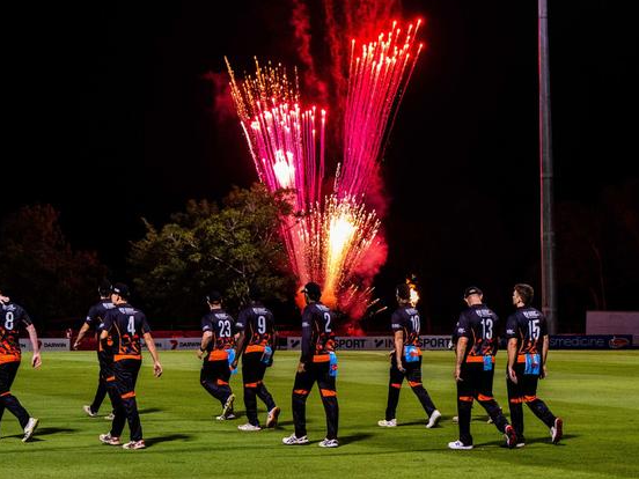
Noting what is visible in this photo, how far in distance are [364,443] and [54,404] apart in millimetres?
10012

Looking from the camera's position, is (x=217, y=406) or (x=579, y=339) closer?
(x=217, y=406)

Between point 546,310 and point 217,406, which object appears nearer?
point 217,406

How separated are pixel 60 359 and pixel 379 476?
39.3 meters

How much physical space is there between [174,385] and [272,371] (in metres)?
8.05

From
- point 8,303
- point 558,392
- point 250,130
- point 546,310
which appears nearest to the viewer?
point 8,303

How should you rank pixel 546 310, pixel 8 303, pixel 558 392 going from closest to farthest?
pixel 8 303, pixel 558 392, pixel 546 310

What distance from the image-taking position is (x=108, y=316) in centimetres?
1619

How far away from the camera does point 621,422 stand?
21151 millimetres

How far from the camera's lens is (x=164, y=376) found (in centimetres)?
3621

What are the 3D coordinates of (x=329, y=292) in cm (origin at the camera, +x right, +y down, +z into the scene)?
(65, 347, 7701)

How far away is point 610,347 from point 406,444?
186ft

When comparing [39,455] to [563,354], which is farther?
[563,354]

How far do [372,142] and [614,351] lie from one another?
18.9 metres

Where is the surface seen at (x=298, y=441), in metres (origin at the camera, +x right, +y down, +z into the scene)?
(-0.31, 2.92, 16.84)

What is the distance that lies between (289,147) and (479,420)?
163 feet

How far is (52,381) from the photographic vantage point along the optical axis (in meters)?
33.9

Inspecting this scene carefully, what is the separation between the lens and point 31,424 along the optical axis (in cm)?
1704

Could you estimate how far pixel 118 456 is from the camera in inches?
613

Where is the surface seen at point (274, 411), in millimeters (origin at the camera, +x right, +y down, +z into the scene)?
(-727, 2805, 19024)

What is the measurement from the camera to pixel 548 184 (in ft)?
177

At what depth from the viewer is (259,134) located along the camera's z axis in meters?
66.9

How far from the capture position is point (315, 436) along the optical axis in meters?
18.1
